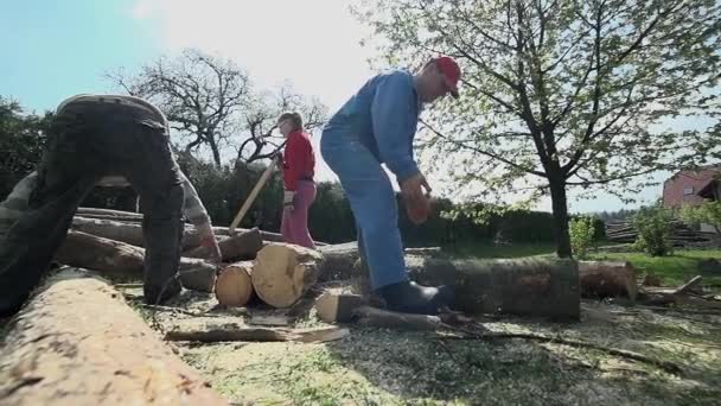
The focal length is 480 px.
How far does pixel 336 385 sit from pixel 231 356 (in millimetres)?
658

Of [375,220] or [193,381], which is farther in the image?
[375,220]

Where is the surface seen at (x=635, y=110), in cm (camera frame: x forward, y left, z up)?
(698, -398, 133)

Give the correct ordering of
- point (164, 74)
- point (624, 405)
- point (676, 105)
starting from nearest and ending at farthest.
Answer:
point (624, 405)
point (676, 105)
point (164, 74)

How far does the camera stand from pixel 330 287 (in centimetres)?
411

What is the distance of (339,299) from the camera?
2.97 meters

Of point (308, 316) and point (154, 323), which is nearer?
point (154, 323)

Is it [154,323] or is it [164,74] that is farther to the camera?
[164,74]

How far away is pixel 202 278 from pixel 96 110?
6.32ft

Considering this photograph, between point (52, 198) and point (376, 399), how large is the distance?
227cm

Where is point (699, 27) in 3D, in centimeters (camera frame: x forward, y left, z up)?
(654, -460, 238)

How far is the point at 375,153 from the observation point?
10.4 ft

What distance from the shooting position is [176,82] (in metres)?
27.0

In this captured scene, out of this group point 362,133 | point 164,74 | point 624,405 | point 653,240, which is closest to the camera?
point 624,405

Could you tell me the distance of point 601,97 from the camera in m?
6.98

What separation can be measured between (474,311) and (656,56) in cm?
567

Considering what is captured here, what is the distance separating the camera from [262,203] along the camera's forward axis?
13406 mm

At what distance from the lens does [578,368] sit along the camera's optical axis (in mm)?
2133

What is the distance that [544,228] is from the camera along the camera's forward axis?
21.2 m

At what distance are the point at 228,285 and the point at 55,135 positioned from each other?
154cm

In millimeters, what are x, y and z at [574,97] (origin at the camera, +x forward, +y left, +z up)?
(7117, -3164, 1551)

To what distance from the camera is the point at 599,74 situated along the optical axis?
688 cm

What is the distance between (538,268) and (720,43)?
5179 mm
